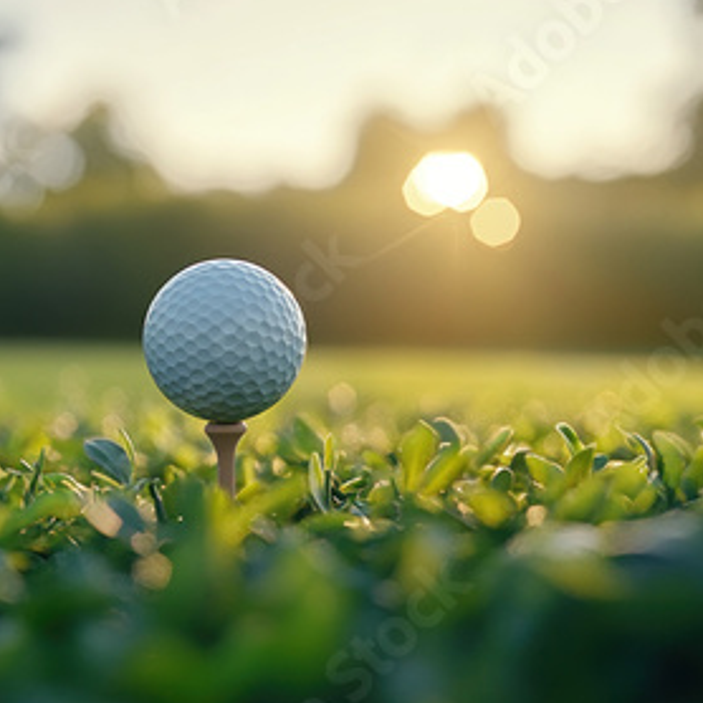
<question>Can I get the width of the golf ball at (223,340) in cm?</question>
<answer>about 4.3 cm</answer>
